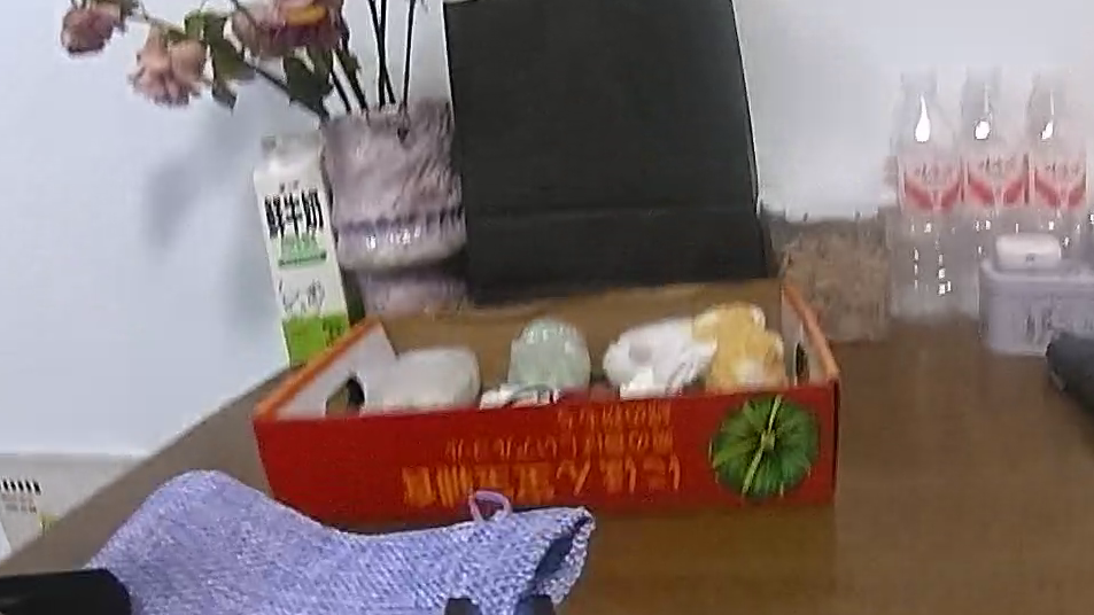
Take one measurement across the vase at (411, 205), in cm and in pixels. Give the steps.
Real size ≈ 11.9 cm
Endpoints: (331, 216), (460, 200)
Apparent size = √((460 − 331)² + (216 − 200)²) = 130 px
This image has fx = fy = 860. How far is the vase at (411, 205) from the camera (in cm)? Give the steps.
Distance from the camera = focal length × real size / apparent size = 860 × 11.9 / 130 = 78.7 cm
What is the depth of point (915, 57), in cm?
64.4
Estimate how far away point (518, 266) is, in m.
0.730
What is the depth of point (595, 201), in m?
0.687
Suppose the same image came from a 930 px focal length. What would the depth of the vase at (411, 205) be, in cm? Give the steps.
Distance from the camera = focal length × real size / apparent size = 930 × 11.9 / 130 = 85.1 cm
